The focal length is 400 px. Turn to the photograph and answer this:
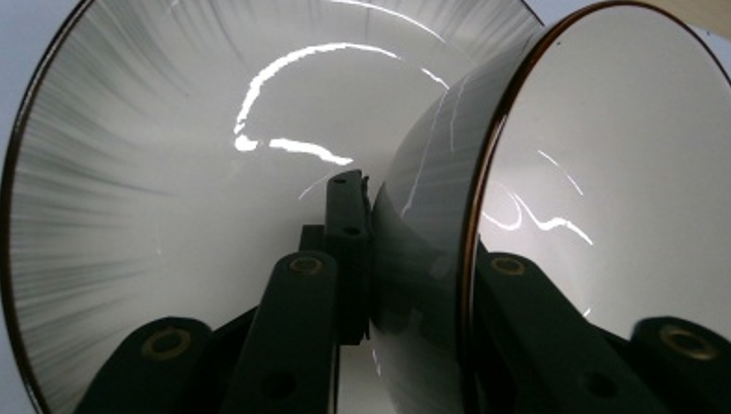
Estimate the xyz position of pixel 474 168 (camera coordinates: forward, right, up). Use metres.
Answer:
(0.066, 0.018, 0.006)

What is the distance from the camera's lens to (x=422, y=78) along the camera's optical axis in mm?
146

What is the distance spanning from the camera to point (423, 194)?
0.249ft

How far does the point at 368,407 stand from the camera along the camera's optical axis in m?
0.12

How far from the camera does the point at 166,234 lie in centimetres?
10.1

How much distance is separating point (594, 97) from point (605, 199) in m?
0.04

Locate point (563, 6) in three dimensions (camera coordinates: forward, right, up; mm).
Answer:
(197, 96, 98)

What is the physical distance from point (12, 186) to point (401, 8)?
120 millimetres

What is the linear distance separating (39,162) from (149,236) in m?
0.03

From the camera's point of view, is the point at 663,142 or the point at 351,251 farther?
the point at 663,142

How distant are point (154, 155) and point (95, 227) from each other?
0.075 ft

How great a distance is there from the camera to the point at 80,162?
8.5 cm

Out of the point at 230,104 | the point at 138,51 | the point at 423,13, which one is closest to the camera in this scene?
the point at 138,51

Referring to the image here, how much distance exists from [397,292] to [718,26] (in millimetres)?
413

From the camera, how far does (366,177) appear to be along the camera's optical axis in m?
0.13

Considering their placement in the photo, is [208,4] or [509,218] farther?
[509,218]

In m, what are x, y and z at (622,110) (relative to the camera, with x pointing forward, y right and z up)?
(0.118, 0.075, 0.028)

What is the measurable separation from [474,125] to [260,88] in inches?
2.85

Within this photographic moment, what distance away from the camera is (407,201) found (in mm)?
81

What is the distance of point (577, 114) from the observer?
12.3 cm

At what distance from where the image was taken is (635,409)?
4.4 cm

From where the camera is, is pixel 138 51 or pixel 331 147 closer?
pixel 138 51

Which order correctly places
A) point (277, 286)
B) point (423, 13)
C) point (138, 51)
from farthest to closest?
point (423, 13), point (138, 51), point (277, 286)
